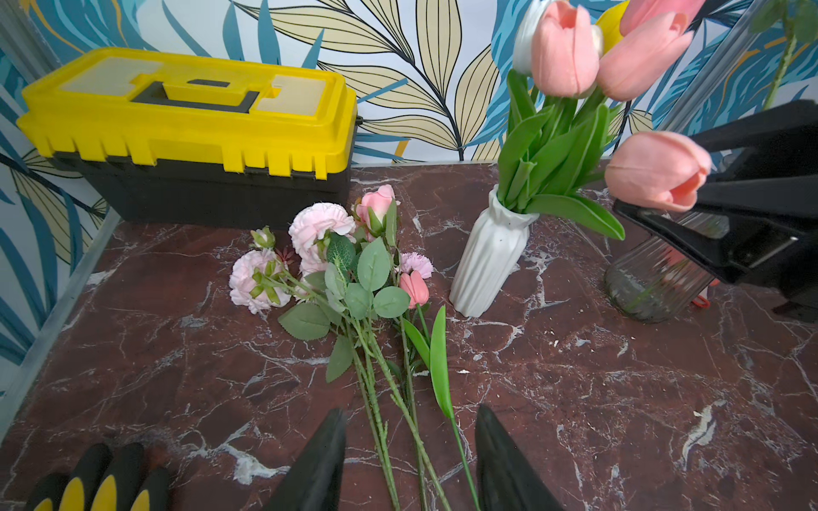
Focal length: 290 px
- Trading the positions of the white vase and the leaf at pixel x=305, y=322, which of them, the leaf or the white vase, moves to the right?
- the leaf
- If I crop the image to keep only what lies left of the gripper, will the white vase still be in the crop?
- no
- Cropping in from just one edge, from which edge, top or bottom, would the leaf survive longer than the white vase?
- top
